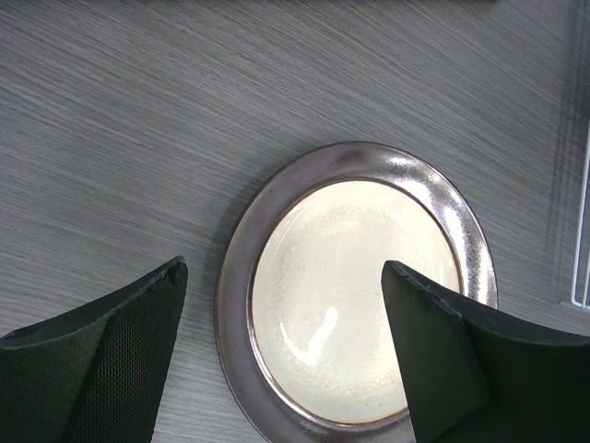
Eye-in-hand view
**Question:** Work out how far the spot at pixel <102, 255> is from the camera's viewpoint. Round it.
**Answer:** about 22 centimeters

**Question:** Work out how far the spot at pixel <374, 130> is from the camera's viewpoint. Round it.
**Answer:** about 30 centimeters

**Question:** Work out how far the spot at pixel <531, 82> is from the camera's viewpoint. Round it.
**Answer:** about 37 centimeters

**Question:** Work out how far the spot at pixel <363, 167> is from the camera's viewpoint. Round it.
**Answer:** about 26 centimeters

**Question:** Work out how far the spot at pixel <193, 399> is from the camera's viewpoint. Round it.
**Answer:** about 23 centimeters

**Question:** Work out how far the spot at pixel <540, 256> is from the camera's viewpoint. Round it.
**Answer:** about 35 centimeters

